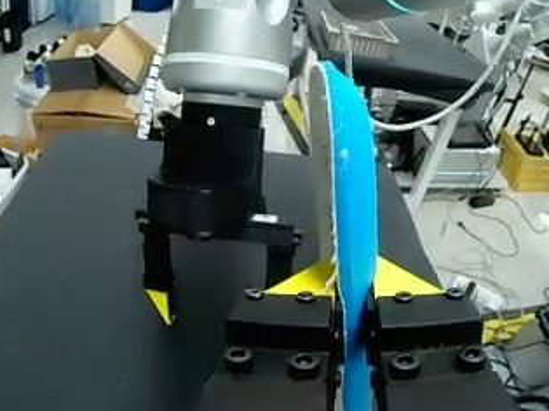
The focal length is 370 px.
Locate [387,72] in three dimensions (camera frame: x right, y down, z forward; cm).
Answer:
(37.6, -44.6, 113.6)

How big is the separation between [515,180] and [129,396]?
88.89 inches

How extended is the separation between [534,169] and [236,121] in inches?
87.99

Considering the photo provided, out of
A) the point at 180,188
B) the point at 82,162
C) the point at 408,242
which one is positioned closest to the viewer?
the point at 180,188

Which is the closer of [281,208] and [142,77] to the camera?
[281,208]

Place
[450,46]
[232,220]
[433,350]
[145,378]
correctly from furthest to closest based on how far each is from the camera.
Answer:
[450,46] > [145,378] > [232,220] > [433,350]

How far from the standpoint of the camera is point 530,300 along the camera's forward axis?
4.457 feet

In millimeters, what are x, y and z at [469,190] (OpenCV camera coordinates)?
(1051, -50, 1808)

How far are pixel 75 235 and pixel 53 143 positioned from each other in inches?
9.82

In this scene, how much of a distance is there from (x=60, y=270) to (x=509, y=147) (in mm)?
2320

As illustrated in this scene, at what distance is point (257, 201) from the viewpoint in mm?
270

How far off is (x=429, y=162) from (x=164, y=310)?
1.508 meters

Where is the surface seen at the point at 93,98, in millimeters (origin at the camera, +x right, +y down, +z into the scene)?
(-661, -333, 1162)

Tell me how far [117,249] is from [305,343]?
0.471 m

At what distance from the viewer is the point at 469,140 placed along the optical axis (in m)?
1.654

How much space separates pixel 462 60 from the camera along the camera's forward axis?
4.293 ft

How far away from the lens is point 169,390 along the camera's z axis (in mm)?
365

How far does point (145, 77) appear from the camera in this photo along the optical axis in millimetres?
1322

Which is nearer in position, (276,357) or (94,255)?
(276,357)

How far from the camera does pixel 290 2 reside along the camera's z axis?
0.766 ft

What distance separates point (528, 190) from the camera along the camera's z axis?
1.928 m

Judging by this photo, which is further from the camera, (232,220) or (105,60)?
(105,60)

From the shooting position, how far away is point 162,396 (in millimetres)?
359
